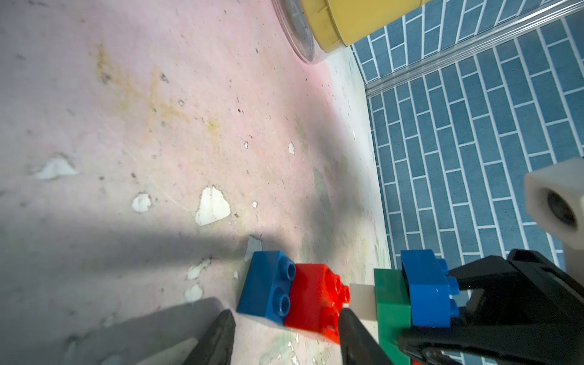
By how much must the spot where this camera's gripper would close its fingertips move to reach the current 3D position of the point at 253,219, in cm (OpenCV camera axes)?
(-1.9, -3.7, 2.6)

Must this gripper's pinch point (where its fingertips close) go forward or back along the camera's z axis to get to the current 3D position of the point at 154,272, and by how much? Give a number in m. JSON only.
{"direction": "back", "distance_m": 0.022}

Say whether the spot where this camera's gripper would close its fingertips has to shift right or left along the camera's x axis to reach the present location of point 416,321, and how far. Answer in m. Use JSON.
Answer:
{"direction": "right", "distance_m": 0.079}

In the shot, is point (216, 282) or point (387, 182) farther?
point (387, 182)

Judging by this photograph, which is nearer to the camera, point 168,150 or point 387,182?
point 168,150

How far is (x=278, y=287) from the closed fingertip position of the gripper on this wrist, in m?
0.010

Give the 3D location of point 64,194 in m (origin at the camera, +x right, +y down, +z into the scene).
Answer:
(-0.063, 0.000, 0.058)

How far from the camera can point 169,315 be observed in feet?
0.248

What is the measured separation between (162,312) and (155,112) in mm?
71

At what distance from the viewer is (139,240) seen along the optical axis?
7.1 cm

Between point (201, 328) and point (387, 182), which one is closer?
point (201, 328)

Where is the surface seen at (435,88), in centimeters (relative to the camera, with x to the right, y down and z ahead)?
(45.7, -30.5, 62.7)

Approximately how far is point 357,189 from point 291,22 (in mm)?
258

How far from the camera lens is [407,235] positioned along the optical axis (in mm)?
629

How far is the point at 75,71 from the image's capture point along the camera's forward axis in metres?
0.064

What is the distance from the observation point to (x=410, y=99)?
659mm

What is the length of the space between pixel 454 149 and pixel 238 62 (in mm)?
692

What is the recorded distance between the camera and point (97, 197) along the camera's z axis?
0.064 metres

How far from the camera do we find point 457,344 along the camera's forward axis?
0.117 meters

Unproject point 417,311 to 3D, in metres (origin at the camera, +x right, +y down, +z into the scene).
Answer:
(0.079, 0.065, 0.122)

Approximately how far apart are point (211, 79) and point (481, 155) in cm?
72.9

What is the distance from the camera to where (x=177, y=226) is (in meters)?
0.083

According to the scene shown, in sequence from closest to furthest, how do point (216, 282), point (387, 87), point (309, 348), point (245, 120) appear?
point (216, 282) → point (245, 120) → point (309, 348) → point (387, 87)

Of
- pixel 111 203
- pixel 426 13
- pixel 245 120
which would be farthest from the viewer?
pixel 426 13

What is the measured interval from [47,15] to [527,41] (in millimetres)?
894

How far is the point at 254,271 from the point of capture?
0.108 m
